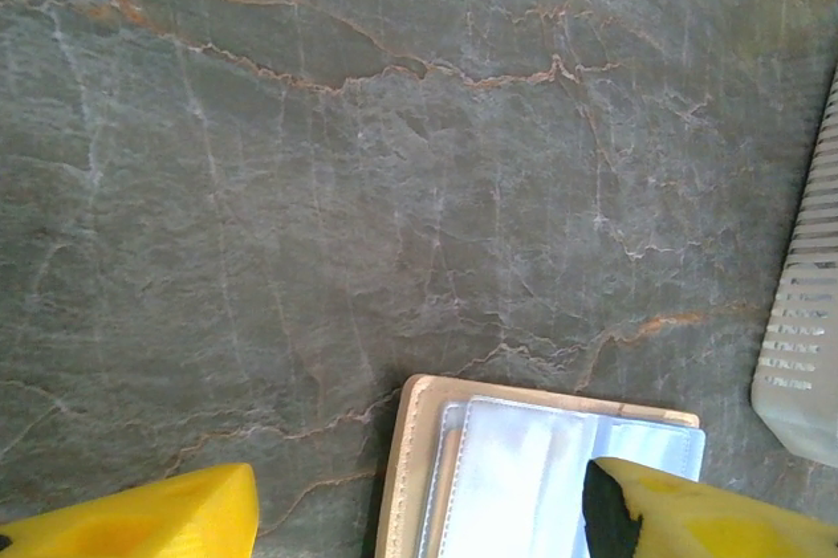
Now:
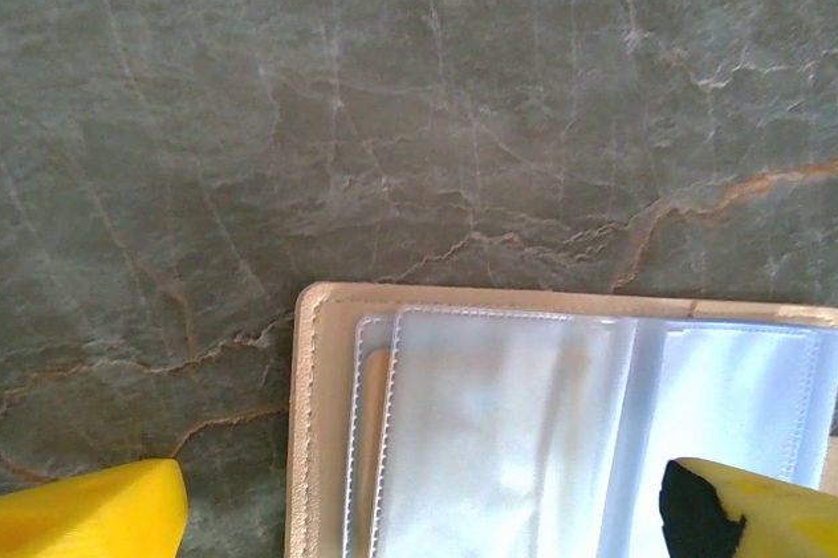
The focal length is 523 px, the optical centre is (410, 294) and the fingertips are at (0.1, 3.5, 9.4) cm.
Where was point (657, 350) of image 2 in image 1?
[606, 438]
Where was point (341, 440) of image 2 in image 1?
[420, 500]
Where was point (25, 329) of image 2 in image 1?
[207, 396]
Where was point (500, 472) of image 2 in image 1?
[516, 528]
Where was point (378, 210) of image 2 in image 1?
[450, 322]
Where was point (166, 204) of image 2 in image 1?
[322, 304]
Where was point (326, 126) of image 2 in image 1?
[428, 258]
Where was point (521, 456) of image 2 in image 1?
[527, 514]
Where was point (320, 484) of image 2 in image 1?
[402, 537]
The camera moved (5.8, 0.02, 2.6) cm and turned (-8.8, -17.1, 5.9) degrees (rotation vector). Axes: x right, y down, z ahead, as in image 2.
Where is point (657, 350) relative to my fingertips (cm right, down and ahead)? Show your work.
Same point in image 1: (606, 438)
Lens distortion: small
With the camera's turn undone = (606, 438) rotated by (8.8, 17.1, -5.9) degrees = (816, 340)
Disparity in x = 816 - 657 = 159 px
Pixels from centre = 816 - 410 = 406 px
Depth = (focal length * move right - pixels from centre * move ahead) / disparity = (523 * 5.8 - 406 * 2.6) / 159 = (3033.4 - 1055.6) / 159 = 1977.8 / 159 = 12.4 cm
Right of the camera = (x - centre x) * depth / focal length = (657 - 410) * 12.4 / 523 = 5.9 cm
Down from the camera = (y - centre y) * depth / focal length = (350 - 294) * 12.4 / 523 = 1.3 cm
From the fingertips = (right, down, depth) - fingertips = (5.9, 1.3, 12.4) - (0.1, 3.5, 9.4) = (5.8, -2.2, 3.0) cm
Between the fingers? no
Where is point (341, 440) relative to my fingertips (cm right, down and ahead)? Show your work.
Same point in image 1: (420, 500)
Lens distortion: small
With the camera's turn undone = (420, 500) rotated by (8.8, 17.1, -5.9) degrees = (595, 410)
Disparity in x = 595 - 341 = 254 px
Pixels from centre = 595 - 410 = 185 px
Depth = (focal length * move right - pixels from centre * move ahead) / disparity = (523 * 5.8 - 185 * 2.6) / 254 = (3033.4 - 481) / 254 = 2552.4 / 254 = 10.0 cm
Right of the camera = (x - centre x) * depth / focal length = (341 - 410) * 10.0 / 523 = -1.3 cm
Down from the camera = (y - centre y) * depth / focal length = (440 - 294) * 10.0 / 523 = 2.8 cm
From the fingertips = (right, down, depth) - fingertips = (-1.3, 2.8, 10.0) - (0.1, 3.5, 9.4) = (-1.4, -0.7, 0.6) cm
Between the fingers? maybe
